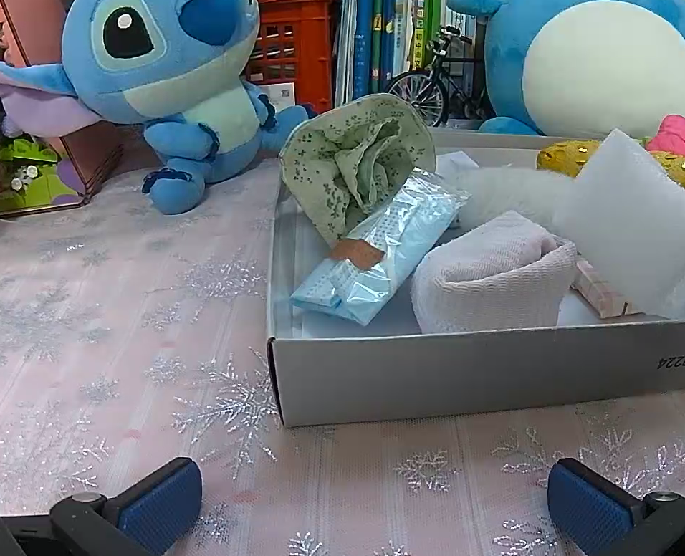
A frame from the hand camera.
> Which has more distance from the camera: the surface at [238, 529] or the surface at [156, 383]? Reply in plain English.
Comparing the surface at [156, 383] with the surface at [238, 529], the object at greater depth is the surface at [156, 383].
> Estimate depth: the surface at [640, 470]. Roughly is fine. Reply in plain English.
Looking through the camera, the surface at [640, 470] is about 14 centimetres away.
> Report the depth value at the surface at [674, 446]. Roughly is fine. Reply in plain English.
The surface at [674, 446] has a depth from the camera of 15 centimetres.
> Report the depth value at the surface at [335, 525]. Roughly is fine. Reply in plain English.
The surface at [335, 525] appears at a camera distance of 13 centimetres.
